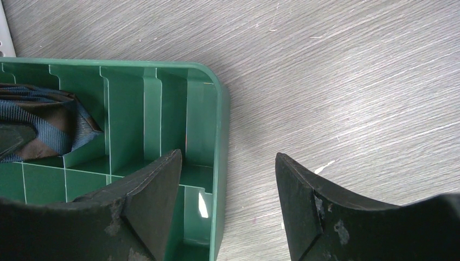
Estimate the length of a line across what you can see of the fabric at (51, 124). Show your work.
True size: about 7.0 cm
Opposite edges: (51, 89), (51, 155)
Size in pixels = 155 - 89 = 66 px
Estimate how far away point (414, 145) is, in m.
0.25
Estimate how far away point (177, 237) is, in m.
0.30
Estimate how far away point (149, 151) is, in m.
0.31
